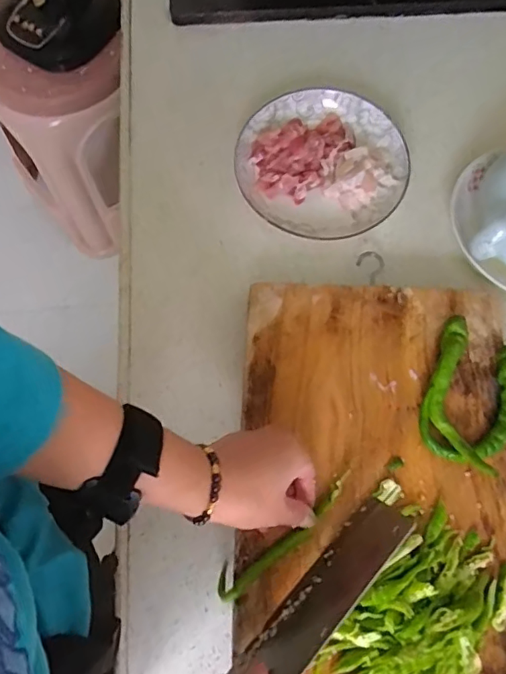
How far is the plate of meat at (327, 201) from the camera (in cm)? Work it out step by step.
Edge pixels: (233, 164), (410, 164)
Real size ~ 18.7 cm
Size in pixels = 410 - 233 = 177 px
Focal length ~ 520 px
Distance = focal length * real size / size in pixels = 520 * 18.7 / 177 = 54.9 cm
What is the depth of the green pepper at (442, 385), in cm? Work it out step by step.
Edge pixels: (465, 319), (429, 450)
Real size ~ 11.6 cm
Size in pixels = sqrt((465 - 429)**2 + (450 - 319)**2) = 136 px
Distance = focal length * real size / size in pixels = 520 * 11.6 / 136 = 44.4 cm
